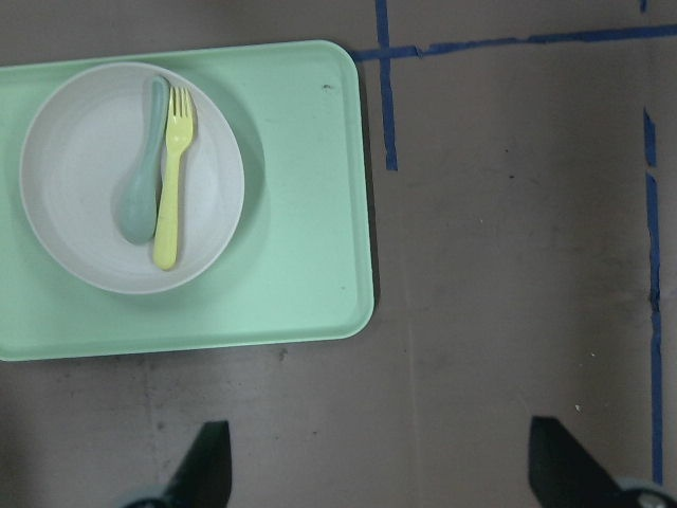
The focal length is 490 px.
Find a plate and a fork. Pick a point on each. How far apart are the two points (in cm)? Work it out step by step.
Plate: at (83, 145), depth ~ 44.3 cm
Fork: at (180, 115), depth ~ 43.3 cm
Difference in the image plane ~ 9.4 cm
Depth difference = 44.3 - 43.3 = 1.0 cm
Straight-line distance = sqrt(difference in the image plane**2 + depth difference**2) = sqrt(9.4**2 + 1.0**2) = 9.5 cm
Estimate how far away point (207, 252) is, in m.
0.45
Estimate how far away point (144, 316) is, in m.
0.46
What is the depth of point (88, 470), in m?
0.47
